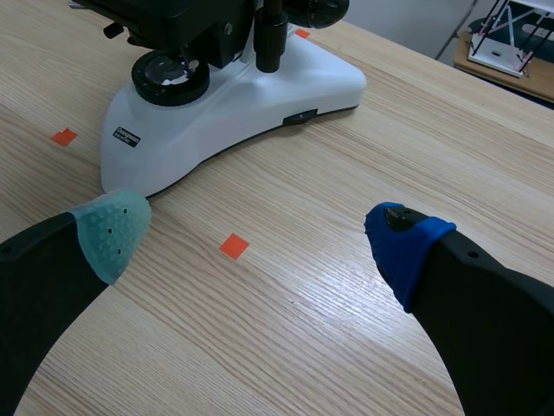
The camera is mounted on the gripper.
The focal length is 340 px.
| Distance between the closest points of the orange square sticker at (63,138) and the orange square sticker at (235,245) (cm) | 19.6 |
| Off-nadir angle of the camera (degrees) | 31 |
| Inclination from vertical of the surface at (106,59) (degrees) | 90 |
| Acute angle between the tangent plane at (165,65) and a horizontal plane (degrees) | 11 |
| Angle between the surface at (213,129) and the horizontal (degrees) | 86 |
